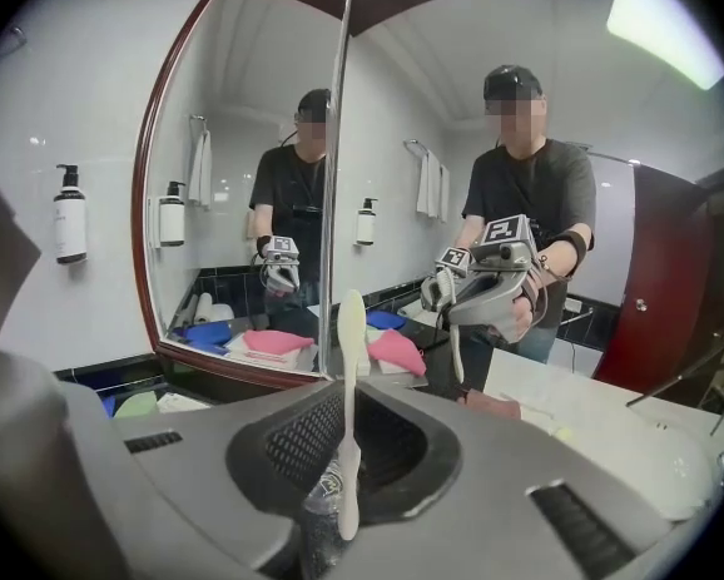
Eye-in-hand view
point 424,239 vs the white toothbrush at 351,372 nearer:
white toothbrush at 351,372
